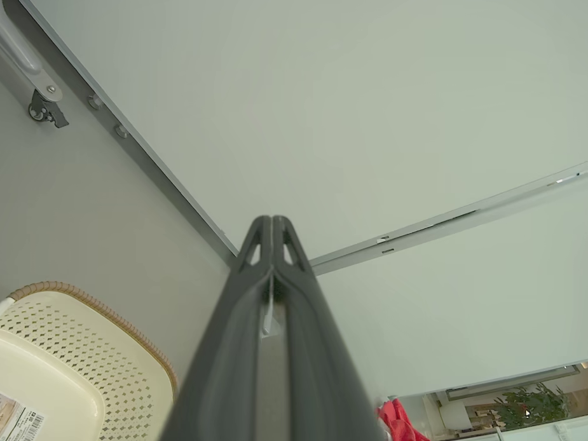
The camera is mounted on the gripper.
Prompt: distance camera the clothing at column 399, row 426
(Unit: mm)
Response: 605 mm.

Prompt: Please give distance of the spot at column 364, row 81 from the basket at column 65, row 333. (Unit: mm)
Response: 688 mm.

Prompt: is the basket at column 65, row 333 closer than 630 mm to the camera
True or false?
Response: True.

Prompt: Distance of the spot at column 96, row 427 from the lens? (Unit: mm)
Response: 458 mm.

Prompt: Find the depth of the spot at column 199, row 26. (Unit: mm)
Response: 563 mm.

Prompt: Camera distance of the spot at column 391, row 302? (Unit: mm)
Response: 1089 mm.

Prompt: Compute the depth of the spot at column 221, row 117 in camera coordinates. (Unit: mm)
Response: 679 mm.

